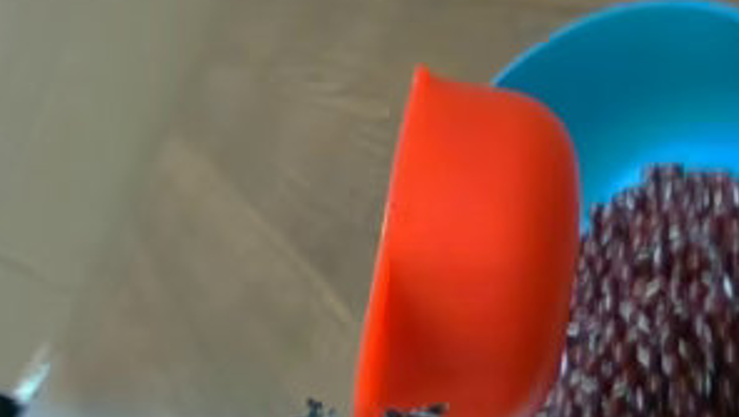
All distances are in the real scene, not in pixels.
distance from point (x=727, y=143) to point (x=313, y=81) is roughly 456 mm
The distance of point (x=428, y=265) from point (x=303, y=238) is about 476 mm.
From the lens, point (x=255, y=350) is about 575 mm away.
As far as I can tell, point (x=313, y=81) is 680 mm from the camera.
